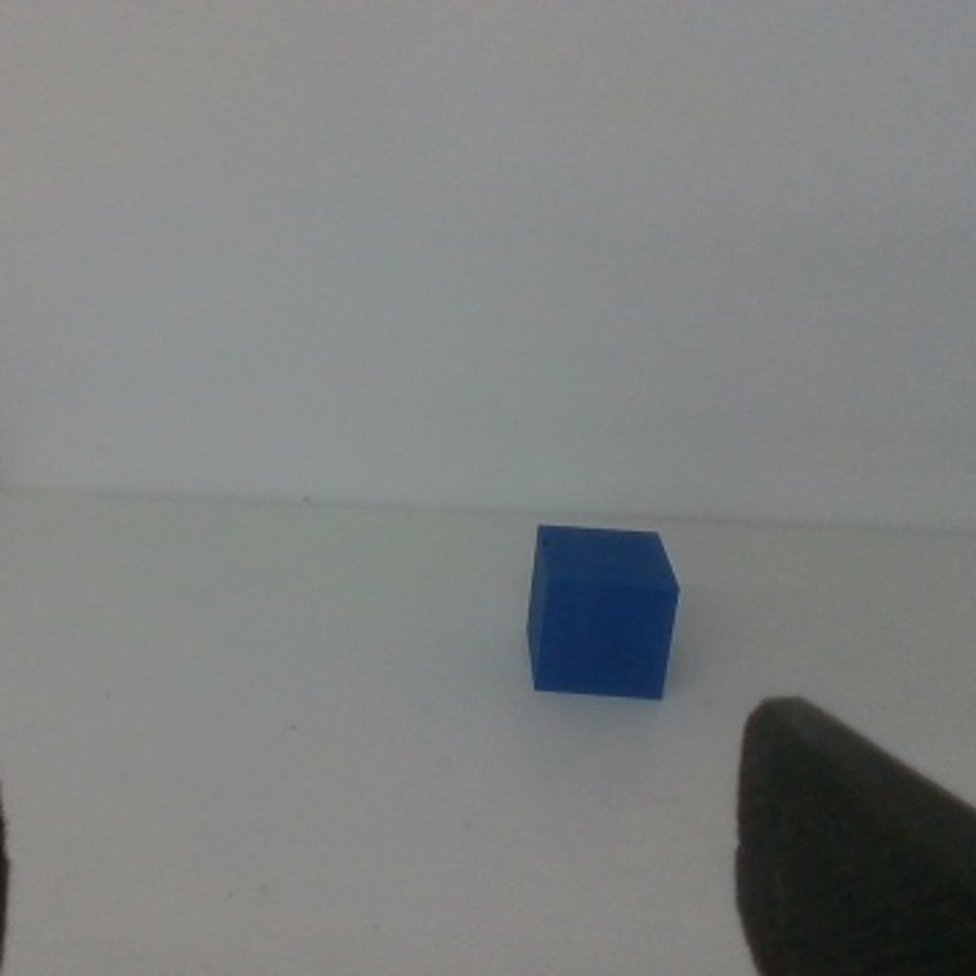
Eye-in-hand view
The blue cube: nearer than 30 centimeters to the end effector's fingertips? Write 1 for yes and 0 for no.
0

